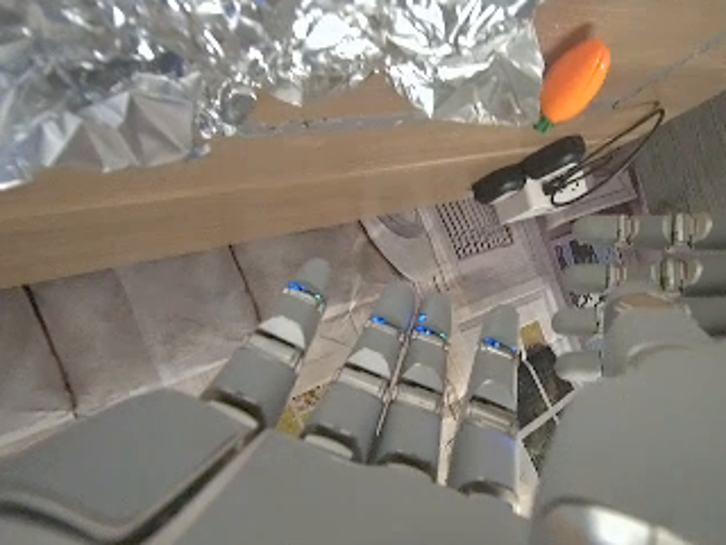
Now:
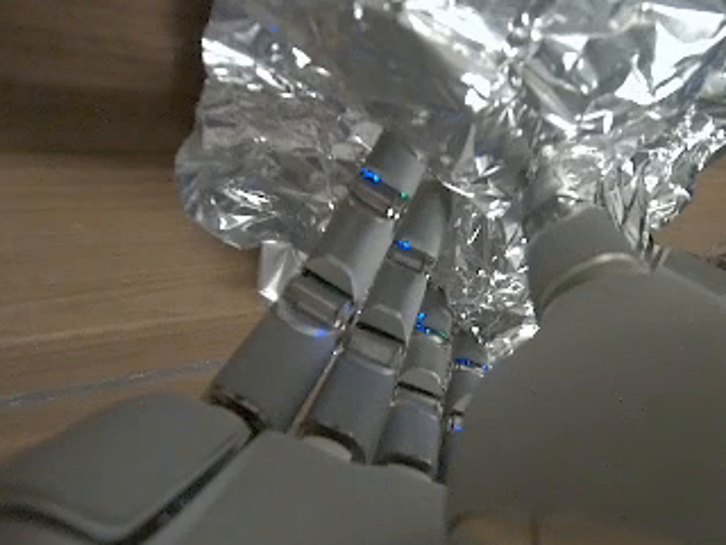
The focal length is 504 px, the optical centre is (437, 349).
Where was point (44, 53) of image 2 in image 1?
out of view
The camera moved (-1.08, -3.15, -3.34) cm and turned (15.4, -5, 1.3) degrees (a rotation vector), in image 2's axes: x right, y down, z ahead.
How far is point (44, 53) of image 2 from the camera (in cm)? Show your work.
In image 1: out of view, so can't triangulate
Depth by eye ~ 12.3 cm
